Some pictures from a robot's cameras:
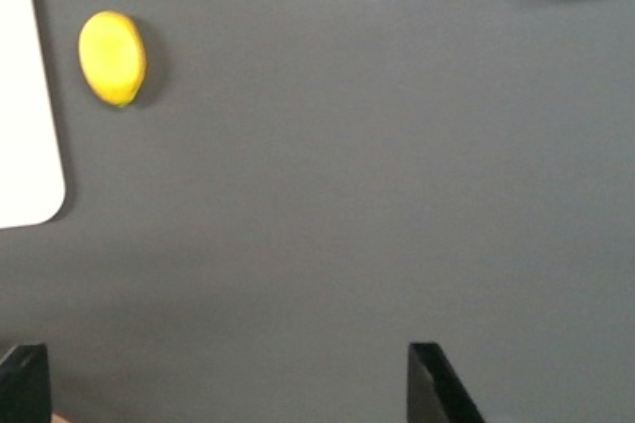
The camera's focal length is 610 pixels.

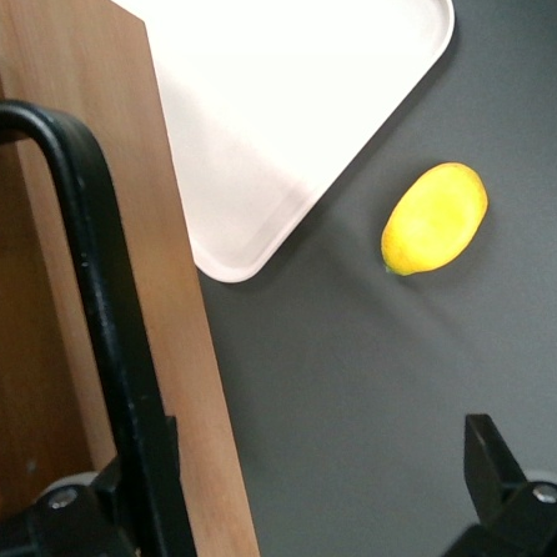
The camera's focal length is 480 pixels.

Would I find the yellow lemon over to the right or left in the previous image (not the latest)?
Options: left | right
left

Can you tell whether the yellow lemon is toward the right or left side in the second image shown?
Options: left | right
right

